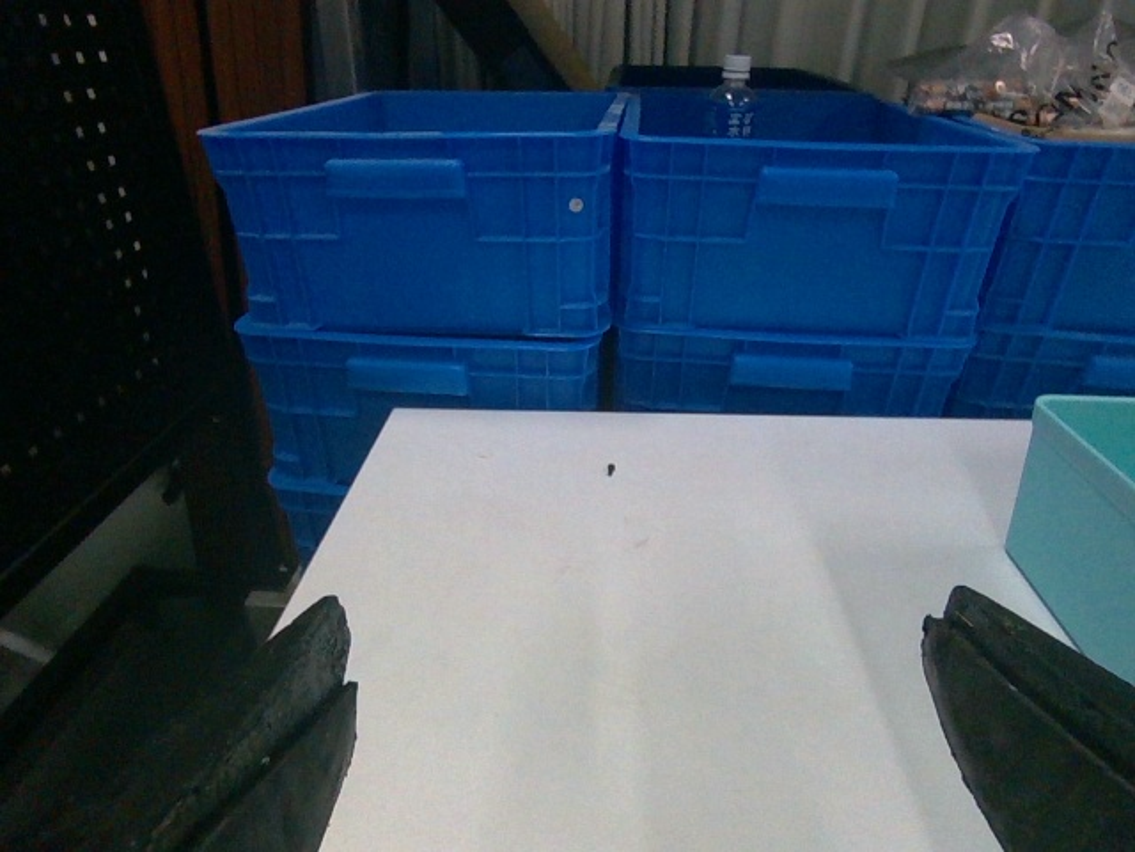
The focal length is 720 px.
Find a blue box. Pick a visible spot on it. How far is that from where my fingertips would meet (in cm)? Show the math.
Where the fingertips would meet: pixel (647, 604), depth ≈ 10.0 cm
Blue box: pixel (392, 212), depth ≈ 54.2 cm
Forward = object depth - fingertip depth = 54.2 - 10.0 = 44.2 cm
Right of the fingertips ≈ -15.4 cm
Down from the fingertips ≈ -19.8 cm
Distance = sqrt(forward^2 + right^2 + down^2) = sqrt(44.2^2 + (-15.4)^2 + (-19.8)^2) = 50.8 cm
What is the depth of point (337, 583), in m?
0.423
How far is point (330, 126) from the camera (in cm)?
70.9
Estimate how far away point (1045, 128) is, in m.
0.710
